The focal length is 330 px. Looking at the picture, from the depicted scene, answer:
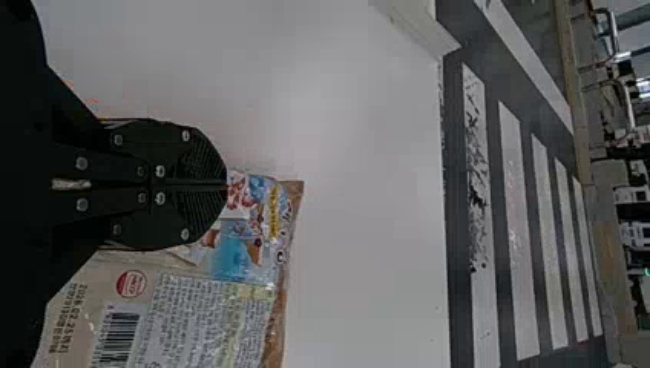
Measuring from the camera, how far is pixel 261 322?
0.25 m

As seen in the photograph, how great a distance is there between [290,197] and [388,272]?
206 mm

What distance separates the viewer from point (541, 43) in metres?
4.91

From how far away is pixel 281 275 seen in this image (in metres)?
0.27

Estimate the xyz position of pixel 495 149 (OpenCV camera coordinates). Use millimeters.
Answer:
(1447, -289, 2896)

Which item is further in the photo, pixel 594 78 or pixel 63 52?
pixel 594 78

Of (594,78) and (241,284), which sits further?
(594,78)

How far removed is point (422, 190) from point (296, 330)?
11.48 inches

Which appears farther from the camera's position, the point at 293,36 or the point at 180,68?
the point at 293,36

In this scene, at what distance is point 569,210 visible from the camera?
446.6 centimetres

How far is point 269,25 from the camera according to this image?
359 millimetres

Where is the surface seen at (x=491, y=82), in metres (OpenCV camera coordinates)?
(1.496, -0.935, 3.076)

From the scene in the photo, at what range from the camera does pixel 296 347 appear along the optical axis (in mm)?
318

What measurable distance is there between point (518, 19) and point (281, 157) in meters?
4.96

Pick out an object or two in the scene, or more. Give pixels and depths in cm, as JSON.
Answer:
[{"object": "bag", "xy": [223, 315], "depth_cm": 22.8}]

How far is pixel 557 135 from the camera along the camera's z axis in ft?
15.33

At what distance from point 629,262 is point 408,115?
9.36 m

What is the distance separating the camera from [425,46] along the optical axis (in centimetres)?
59.4
